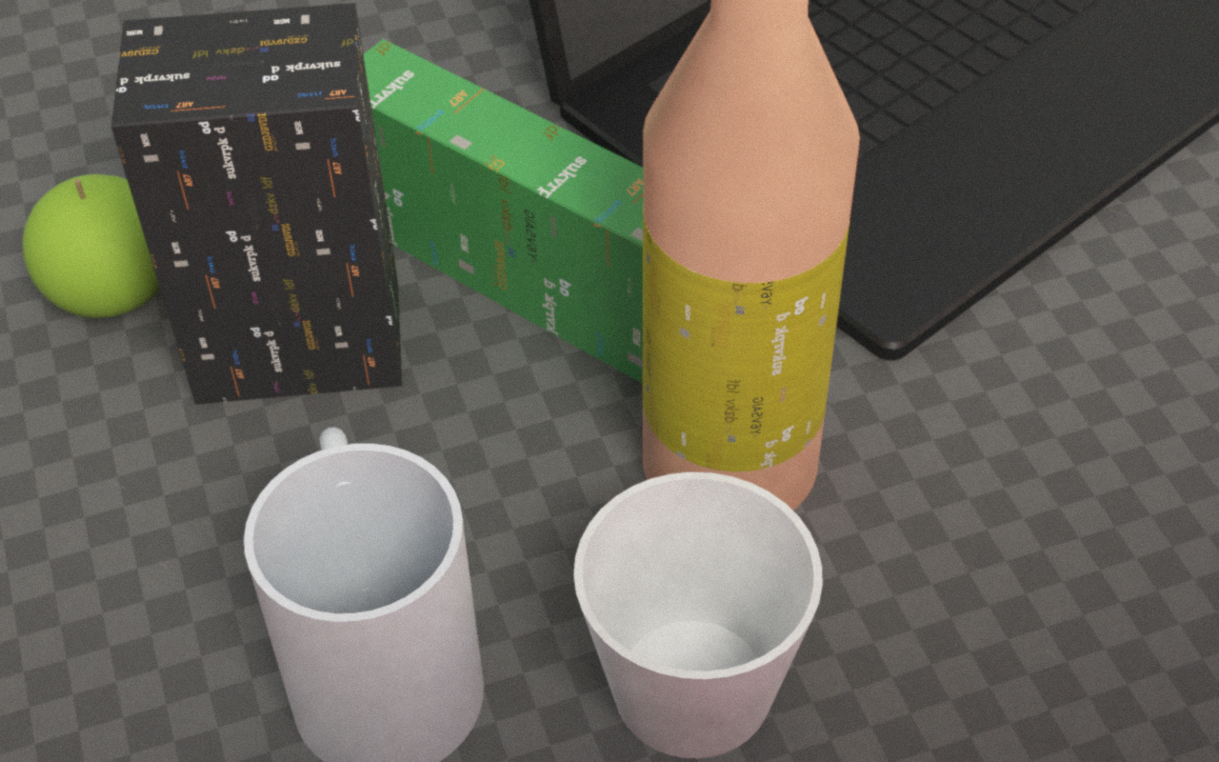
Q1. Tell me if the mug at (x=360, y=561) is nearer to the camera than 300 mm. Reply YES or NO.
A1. NO

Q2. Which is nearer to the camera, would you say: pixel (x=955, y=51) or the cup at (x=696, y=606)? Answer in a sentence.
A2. When pixel (x=955, y=51) and the cup at (x=696, y=606) are compared by distance to the camera, the closer is the cup at (x=696, y=606).

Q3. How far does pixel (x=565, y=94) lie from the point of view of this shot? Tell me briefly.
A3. The range from the camera to pixel (x=565, y=94) is 894 mm.

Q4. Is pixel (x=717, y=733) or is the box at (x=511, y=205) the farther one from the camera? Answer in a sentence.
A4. Between the box at (x=511, y=205) and pixel (x=717, y=733), the one that lies farther from the camera is the box at (x=511, y=205).

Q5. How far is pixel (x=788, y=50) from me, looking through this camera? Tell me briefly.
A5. Pixel (x=788, y=50) has a depth from the camera of 571 mm.

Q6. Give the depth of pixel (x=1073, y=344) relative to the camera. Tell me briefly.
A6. Looking through the camera, pixel (x=1073, y=344) is about 799 mm away.

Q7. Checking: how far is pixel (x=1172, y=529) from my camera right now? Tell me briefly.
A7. Pixel (x=1172, y=529) appears at a camera distance of 732 mm.

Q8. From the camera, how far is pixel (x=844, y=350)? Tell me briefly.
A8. The distance between the lens and pixel (x=844, y=350) is 798 mm.

